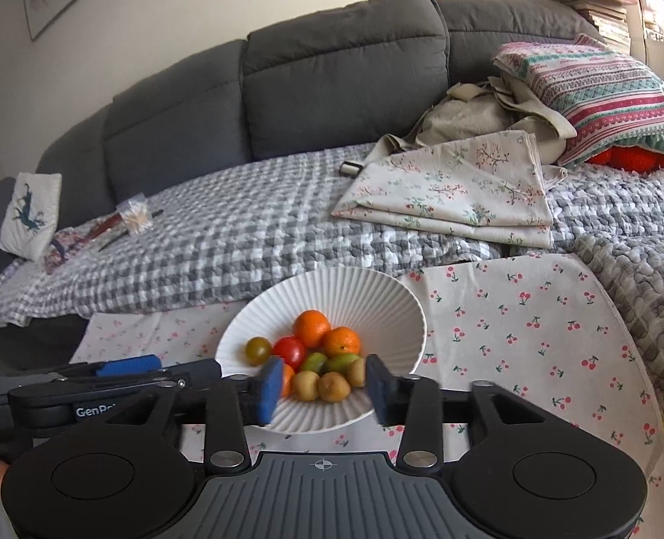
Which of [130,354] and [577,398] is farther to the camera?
[130,354]

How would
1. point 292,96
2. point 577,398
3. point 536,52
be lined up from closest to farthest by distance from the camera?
1. point 577,398
2. point 536,52
3. point 292,96

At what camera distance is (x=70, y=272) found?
2.059 feet

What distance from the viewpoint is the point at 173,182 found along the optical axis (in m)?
0.937

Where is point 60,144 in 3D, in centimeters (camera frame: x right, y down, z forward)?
(-118.9, -57.5, 100.6)

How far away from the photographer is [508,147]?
1.469 ft

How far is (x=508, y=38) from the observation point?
25.16 inches

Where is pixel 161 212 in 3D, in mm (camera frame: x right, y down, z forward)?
(-432, -150, 751)

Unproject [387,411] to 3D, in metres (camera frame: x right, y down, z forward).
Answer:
(0.017, 0.042, 0.090)

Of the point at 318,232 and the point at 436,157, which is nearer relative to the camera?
the point at 318,232

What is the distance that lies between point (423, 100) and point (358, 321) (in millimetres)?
636

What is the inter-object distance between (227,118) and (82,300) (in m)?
0.650

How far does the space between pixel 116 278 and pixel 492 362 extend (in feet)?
1.980

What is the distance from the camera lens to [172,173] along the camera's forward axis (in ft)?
3.054

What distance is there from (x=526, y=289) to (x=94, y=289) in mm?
711

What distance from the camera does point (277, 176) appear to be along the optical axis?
732mm

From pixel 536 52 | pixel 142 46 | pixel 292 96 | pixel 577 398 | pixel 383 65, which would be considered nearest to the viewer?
pixel 577 398

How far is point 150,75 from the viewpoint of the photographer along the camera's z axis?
3.251 ft

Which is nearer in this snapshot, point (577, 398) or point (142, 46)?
point (577, 398)

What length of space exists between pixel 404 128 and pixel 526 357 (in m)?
0.650

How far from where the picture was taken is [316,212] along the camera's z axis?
0.501 m

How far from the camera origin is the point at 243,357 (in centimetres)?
33.7

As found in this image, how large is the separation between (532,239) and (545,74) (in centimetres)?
35.7
